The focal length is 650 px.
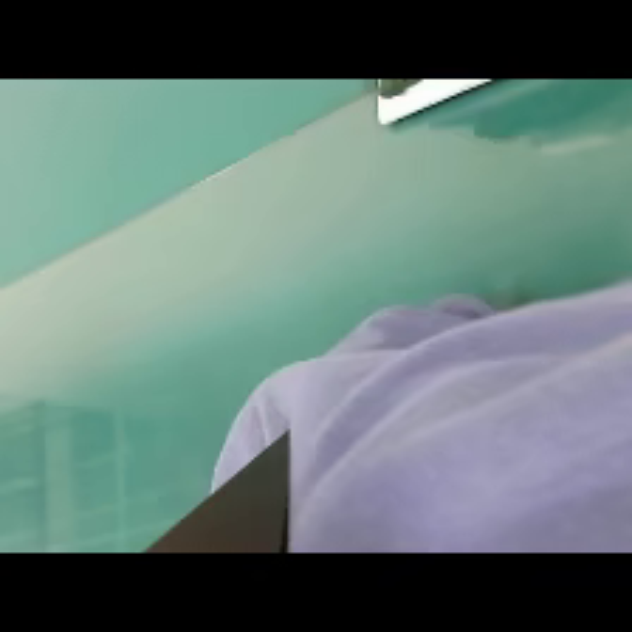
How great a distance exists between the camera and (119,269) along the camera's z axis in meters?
0.584

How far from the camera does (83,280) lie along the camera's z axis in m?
0.605

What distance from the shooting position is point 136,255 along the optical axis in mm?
577
